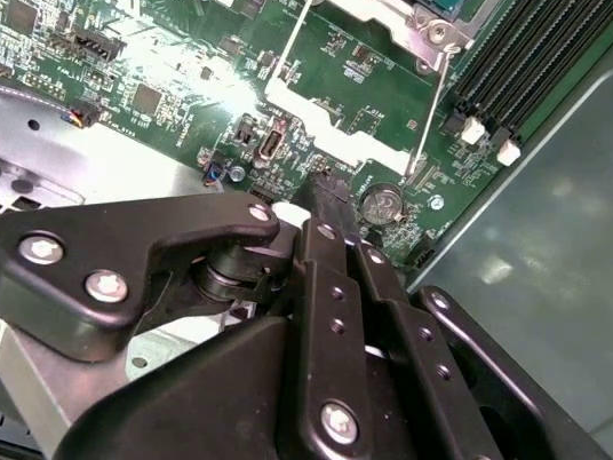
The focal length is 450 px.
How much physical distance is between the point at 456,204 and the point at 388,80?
2.94 inches

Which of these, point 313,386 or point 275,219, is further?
point 275,219

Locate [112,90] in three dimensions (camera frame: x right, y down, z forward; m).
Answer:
(-0.088, -0.063, 0.200)

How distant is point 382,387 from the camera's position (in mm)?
86

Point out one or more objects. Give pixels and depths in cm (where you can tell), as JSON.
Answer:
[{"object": "wire locking levers", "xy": [432, 106]}, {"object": "cpu cover", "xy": [381, 8], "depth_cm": 17.7}]

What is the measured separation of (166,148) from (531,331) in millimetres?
175

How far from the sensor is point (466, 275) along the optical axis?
218 mm

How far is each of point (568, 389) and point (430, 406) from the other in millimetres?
98

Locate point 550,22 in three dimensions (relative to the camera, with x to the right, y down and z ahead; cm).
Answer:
(9.9, -8.4, 18.6)

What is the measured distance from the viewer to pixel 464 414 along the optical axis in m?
0.078

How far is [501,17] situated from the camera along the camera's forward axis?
0.607ft

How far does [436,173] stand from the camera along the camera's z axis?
22.4 centimetres

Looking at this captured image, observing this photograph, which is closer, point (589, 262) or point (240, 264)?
point (240, 264)

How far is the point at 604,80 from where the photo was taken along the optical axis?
19.2 cm

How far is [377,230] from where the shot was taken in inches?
9.50

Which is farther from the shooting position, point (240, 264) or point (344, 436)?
point (240, 264)

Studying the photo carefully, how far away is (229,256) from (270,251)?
1.1cm

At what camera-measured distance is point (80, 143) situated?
22.7 cm
